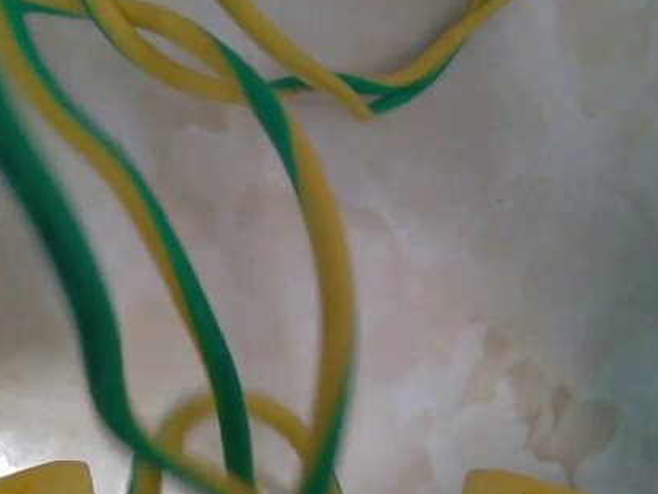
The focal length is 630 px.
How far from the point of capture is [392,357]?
0.144 metres

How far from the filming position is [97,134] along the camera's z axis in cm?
9.8

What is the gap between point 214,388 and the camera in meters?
0.122

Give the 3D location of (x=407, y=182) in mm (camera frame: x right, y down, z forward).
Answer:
(16, -13, 131)

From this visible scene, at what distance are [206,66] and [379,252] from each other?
0.053m

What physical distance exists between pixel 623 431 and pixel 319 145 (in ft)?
0.483

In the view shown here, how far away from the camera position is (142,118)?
10.1 cm

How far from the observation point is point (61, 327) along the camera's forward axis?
104 mm

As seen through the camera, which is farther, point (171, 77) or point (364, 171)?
point (364, 171)

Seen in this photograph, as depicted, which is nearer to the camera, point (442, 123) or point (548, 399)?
point (442, 123)

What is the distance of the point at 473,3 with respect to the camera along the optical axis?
0.411 ft

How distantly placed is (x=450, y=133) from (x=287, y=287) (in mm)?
46

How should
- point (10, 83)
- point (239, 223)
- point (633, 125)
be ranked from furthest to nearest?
point (633, 125)
point (239, 223)
point (10, 83)

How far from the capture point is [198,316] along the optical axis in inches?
4.57

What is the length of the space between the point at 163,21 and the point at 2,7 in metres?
0.024

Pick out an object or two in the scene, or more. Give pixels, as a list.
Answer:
- yellow-green cables (236, 407)

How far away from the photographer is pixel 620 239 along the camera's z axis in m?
0.171

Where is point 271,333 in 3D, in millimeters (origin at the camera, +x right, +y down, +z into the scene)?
(-12, 18, 126)
